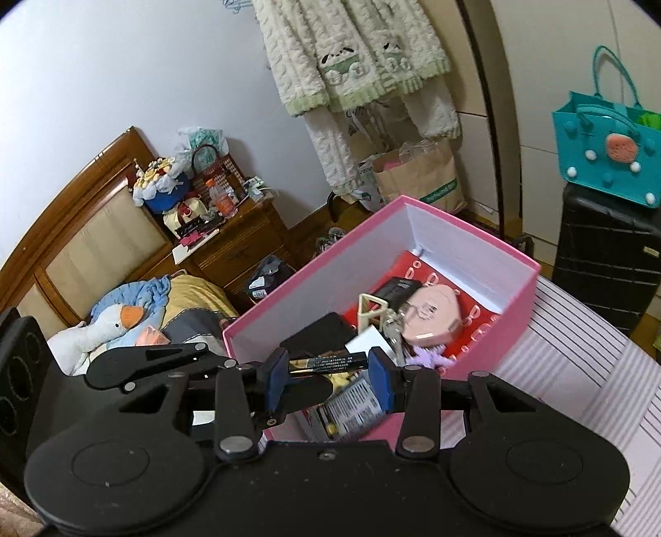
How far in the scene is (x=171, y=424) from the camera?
6.1cm

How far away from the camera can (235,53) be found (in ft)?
3.41

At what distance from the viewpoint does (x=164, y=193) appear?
1065mm

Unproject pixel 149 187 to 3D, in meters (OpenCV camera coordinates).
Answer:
(-0.681, -0.385, 1.008)

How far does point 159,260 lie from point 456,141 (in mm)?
1377

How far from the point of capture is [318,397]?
0.15 metres

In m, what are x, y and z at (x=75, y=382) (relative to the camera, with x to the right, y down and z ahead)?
(-0.153, 0.058, 0.135)

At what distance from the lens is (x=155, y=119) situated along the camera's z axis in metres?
1.05

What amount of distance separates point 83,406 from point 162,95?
1.38 m

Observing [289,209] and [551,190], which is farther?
[289,209]

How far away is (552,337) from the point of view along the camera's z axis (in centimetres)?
28.6

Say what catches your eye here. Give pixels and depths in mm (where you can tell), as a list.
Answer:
- pink box (475, 243): 310 mm
- pink case (434, 318): 327 mm
- black suitcase (607, 256)
- plush goose (103, 326): 989 mm
- wooden nightstand (235, 243): 1174 mm

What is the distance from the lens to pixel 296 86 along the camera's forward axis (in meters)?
0.73

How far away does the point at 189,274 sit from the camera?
117.4 cm

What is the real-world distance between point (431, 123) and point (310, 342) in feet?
3.39

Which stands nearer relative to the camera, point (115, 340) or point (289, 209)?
point (115, 340)

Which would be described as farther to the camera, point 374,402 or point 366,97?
point 366,97

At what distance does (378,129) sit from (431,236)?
121.7 cm
